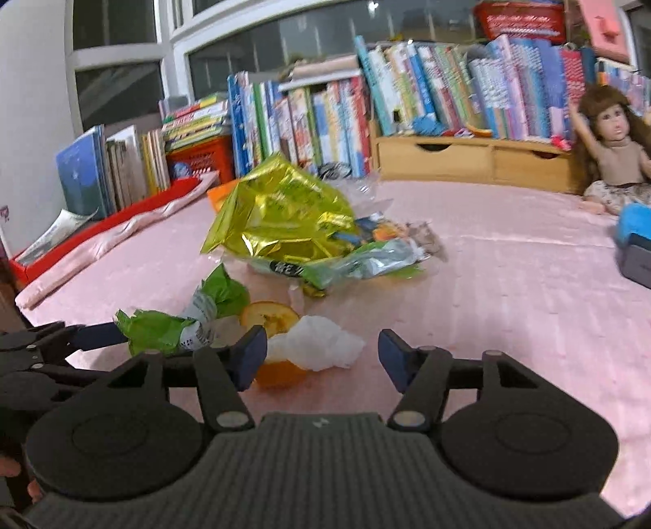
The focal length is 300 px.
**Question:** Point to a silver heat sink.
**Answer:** not found

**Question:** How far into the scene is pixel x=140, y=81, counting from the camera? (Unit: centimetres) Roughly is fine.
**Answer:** 79

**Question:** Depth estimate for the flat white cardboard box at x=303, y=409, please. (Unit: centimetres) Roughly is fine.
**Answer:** can't see any flat white cardboard box

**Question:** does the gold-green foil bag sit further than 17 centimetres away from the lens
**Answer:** yes

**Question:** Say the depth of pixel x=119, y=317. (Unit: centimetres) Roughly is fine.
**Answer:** 18

